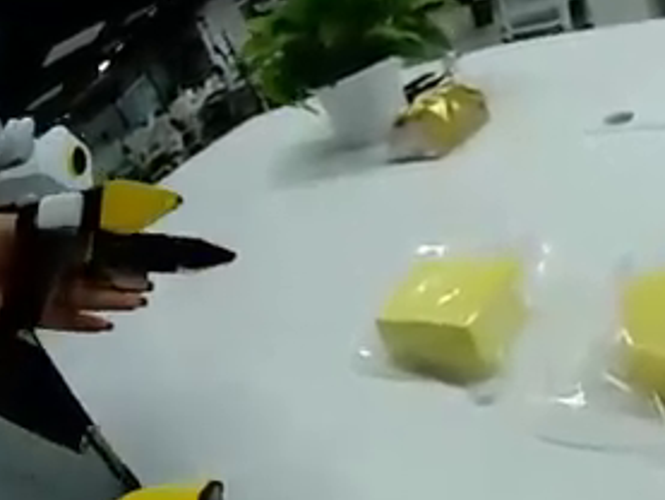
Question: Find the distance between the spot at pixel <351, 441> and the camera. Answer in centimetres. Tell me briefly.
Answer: Roughly 32 cm.

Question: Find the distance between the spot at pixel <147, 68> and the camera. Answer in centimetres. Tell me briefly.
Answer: Roughly 522 cm.

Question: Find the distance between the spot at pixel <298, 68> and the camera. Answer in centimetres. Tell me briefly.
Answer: Roughly 82 cm.

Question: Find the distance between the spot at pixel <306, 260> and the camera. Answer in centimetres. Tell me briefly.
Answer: Roughly 60 cm.

